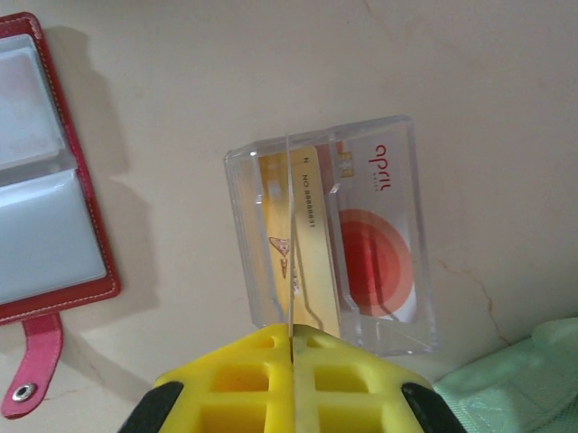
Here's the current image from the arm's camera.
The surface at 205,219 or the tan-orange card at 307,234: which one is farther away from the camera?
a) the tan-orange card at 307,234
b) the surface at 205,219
b

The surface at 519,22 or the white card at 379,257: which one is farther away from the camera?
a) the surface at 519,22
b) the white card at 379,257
a

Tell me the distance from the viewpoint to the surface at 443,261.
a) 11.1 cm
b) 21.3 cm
b

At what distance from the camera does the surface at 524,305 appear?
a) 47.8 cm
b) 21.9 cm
b

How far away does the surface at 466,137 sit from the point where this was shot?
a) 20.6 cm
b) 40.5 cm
a

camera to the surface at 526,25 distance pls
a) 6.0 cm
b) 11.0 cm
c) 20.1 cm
c

